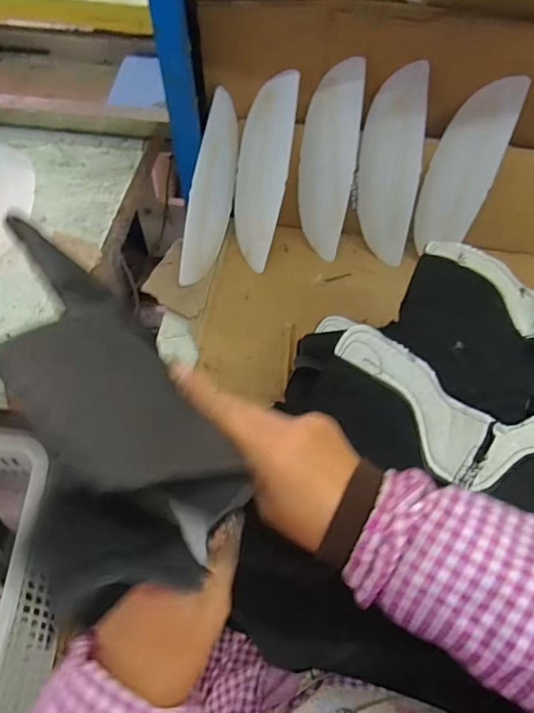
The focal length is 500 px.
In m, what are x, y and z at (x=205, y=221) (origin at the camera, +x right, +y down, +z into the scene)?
(-0.075, -0.165, 0.613)

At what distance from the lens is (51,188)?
64.9 cm

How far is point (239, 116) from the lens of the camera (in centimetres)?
60.1

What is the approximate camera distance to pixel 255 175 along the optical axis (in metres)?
0.609

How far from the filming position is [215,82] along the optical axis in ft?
1.884

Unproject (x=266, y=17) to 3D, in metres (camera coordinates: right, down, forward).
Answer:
(0.000, -0.345, 0.515)

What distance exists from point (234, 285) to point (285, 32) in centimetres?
27.5

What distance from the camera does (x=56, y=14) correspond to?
0.785 metres

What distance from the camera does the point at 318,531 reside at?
283 millimetres

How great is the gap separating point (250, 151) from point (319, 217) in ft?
0.376

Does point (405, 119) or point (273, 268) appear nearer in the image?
point (405, 119)

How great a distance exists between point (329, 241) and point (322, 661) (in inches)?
17.93

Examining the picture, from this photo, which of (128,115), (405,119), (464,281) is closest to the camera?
(464,281)

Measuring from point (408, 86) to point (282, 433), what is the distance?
0.445 meters

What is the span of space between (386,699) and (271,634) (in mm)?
96

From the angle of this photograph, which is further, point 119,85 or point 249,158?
point 119,85

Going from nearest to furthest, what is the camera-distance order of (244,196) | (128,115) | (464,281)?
(464,281), (244,196), (128,115)

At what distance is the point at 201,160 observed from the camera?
58.0cm

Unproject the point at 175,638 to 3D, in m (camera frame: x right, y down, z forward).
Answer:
(-0.049, 0.151, 0.265)

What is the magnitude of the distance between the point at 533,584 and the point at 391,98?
0.510m

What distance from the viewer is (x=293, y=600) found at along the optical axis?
15.36 inches

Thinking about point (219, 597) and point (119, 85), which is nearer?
point (219, 597)

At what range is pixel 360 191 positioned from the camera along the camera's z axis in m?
0.625
